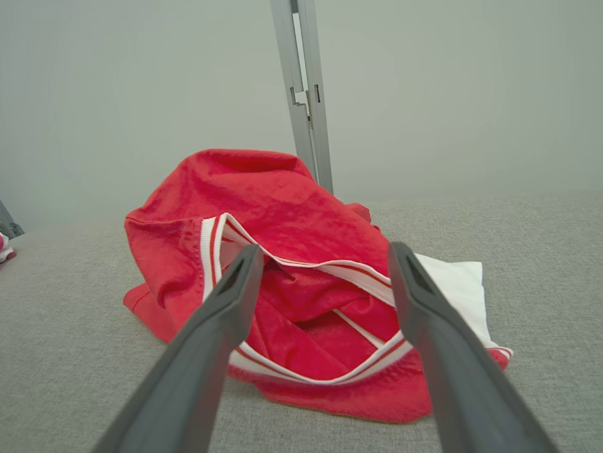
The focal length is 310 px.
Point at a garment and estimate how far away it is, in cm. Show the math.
Pixel: (328, 360)
Edges: (242, 379), (341, 202)
Span in the image = sqrt((341 - 242)**2 + (379 - 202)**2) = 203 px
True span ~ 13.6 cm
Distance from the camera = focal length * true span / span in the image = 310 * 13.6 / 203 = 20.8 cm
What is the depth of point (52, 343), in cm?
27.2
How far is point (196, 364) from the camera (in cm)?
6.7
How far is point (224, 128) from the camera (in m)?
0.715
